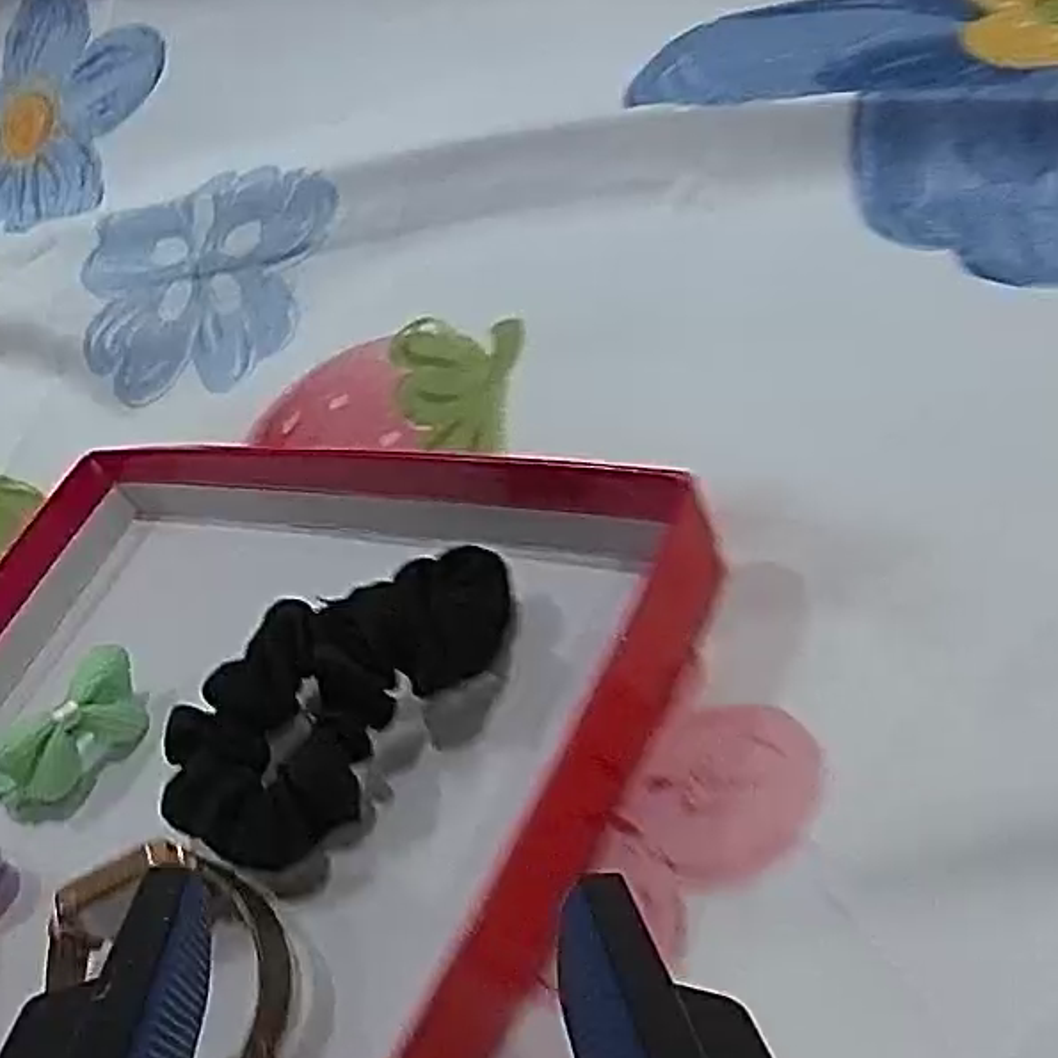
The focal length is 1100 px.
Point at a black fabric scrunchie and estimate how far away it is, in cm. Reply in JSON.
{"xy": [304, 699], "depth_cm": 23.7}
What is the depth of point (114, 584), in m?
0.326
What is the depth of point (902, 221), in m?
0.247
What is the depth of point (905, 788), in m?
0.175
